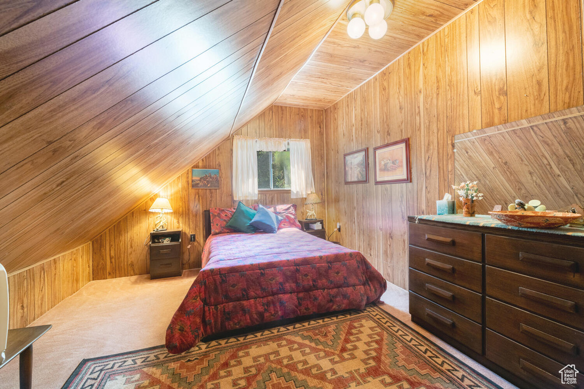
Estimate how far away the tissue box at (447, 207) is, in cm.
226.0
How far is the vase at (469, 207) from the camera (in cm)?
206.2
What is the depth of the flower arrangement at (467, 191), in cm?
209.0
